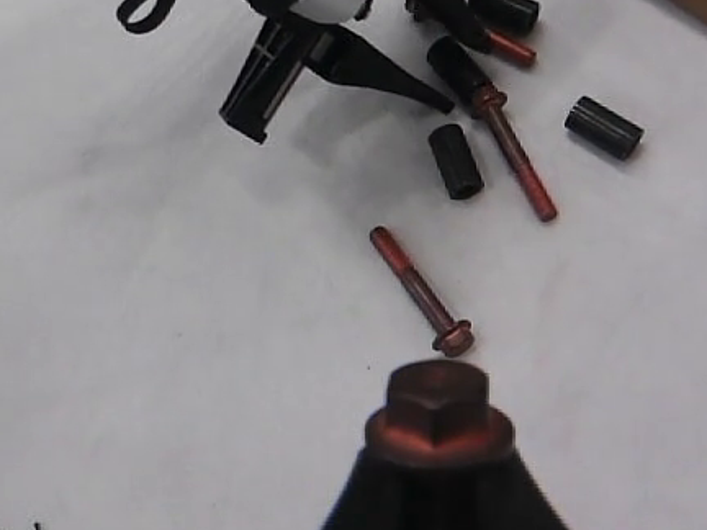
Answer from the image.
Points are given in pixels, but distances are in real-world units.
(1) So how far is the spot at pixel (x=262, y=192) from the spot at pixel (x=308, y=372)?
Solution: Roughly 0.097 meters
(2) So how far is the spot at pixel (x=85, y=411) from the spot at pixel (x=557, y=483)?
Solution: Roughly 0.220 meters
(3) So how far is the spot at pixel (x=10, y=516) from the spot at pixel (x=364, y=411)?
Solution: Roughly 0.167 meters
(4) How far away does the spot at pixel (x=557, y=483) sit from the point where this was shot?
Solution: Roughly 0.340 meters
